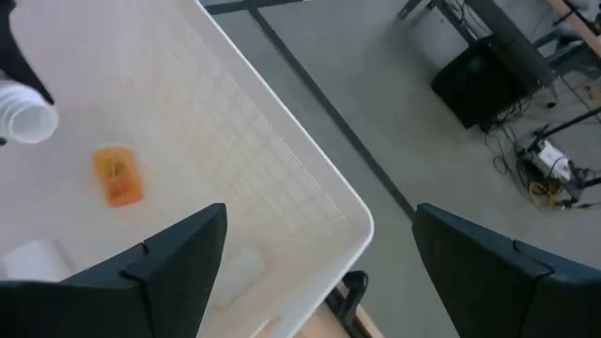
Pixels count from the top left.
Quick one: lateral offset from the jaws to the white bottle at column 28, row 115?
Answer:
203mm to the left
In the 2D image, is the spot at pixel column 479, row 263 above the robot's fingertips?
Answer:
no
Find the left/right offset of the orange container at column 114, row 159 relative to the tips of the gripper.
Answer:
237mm to the left
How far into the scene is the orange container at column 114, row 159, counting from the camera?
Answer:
about 372mm
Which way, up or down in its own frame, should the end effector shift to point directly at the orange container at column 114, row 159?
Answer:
down
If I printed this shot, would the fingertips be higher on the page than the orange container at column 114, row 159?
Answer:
no
